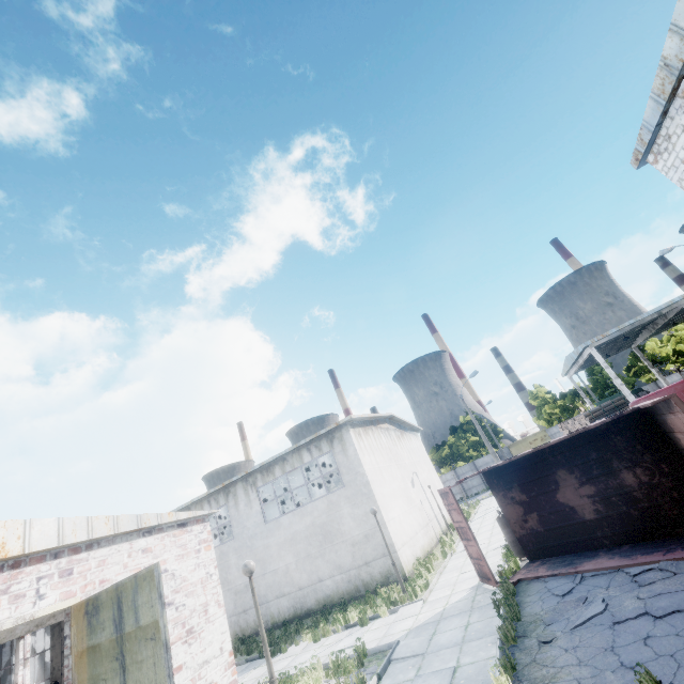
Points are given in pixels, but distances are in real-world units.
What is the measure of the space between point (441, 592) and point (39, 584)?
11973 millimetres

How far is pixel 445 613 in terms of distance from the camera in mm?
10336

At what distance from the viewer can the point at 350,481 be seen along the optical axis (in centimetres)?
1830

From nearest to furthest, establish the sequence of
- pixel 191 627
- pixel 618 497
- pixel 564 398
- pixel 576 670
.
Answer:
pixel 576 670
pixel 191 627
pixel 618 497
pixel 564 398

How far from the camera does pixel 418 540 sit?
19.4 meters

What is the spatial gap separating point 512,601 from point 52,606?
384 inches

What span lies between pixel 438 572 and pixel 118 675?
42.2 ft

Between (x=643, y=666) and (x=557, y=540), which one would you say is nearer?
(x=643, y=666)

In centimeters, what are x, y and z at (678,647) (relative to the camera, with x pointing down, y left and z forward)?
(465, -512, 521)

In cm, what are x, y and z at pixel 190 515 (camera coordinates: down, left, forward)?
(468, 407, 921)

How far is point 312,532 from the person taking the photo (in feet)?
60.5

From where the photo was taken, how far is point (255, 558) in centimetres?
1950

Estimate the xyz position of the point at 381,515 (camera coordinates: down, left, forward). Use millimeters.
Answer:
(8712, -1957, 17156)

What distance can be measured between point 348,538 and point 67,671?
43.6ft

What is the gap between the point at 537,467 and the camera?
1098 centimetres

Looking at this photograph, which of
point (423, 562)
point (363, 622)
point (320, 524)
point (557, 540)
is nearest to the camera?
point (557, 540)

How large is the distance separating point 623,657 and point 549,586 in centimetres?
387

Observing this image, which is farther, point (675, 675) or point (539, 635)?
point (539, 635)

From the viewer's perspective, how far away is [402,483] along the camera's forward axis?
72.4 ft

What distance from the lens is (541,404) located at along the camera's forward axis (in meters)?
62.2

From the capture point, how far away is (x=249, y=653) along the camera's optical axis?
50.0ft

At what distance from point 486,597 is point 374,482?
859 cm

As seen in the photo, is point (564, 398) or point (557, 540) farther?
point (564, 398)
